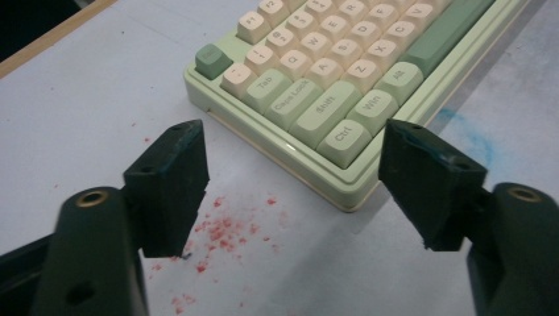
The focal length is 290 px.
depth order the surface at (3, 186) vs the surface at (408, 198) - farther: surface at (3, 186)
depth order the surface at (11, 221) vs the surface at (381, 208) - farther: surface at (11, 221)
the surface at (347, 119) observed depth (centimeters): 14.5
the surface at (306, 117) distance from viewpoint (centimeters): 14.6
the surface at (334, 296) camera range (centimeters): 12.8
